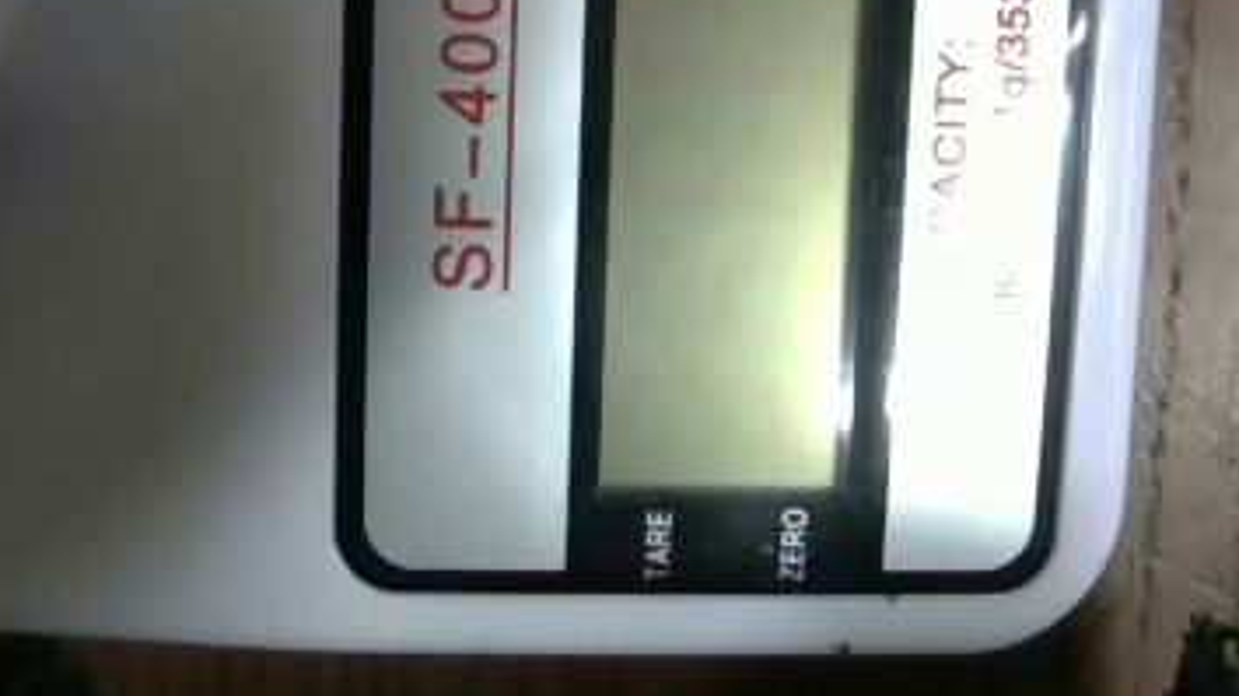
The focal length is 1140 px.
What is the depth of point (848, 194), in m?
0.088
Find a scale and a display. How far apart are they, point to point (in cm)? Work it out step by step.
Scale: pixel (495, 288), depth ≈ 8.7 cm
Display: pixel (726, 393), depth ≈ 8.8 cm
Difference in the image plane ≈ 1.9 cm
Depth difference = 8.8 − 8.7 = 0.1 cm
Straight-line distance = √(difference in the image plane² + depth difference²) = √(1.9² + 0.1²) = 1.9 cm
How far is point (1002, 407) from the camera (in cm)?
9.0
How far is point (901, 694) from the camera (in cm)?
10.7
